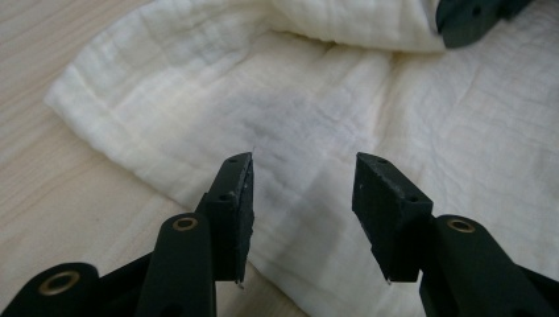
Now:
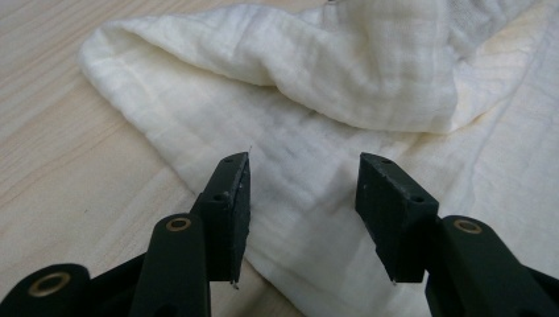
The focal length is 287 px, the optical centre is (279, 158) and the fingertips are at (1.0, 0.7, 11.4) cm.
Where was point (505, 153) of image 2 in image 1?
[470, 157]
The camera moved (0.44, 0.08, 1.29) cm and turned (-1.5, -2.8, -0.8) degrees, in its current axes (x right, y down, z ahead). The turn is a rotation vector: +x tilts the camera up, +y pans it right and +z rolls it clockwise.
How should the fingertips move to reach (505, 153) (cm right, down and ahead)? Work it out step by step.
Match in image 1: (470, 157)
Lens distortion: small, but the shift is too small to rely on once the turn is undone
Depth by eye ~ 12.5 cm
Right of the camera ~ 10.0 cm
Down from the camera ~ -0.2 cm
From the fingertips = (right, down, depth) - fingertips = (10.0, -0.2, 12.5) - (1.0, 0.7, 11.4) = (9.0, -0.9, 1.1) cm
Would closing now pinch that exact spot? no
